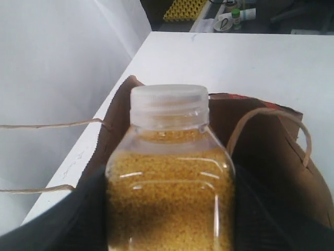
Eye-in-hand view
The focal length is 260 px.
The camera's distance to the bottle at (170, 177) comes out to 8.9 centimetres.
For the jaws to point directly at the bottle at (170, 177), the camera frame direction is up.
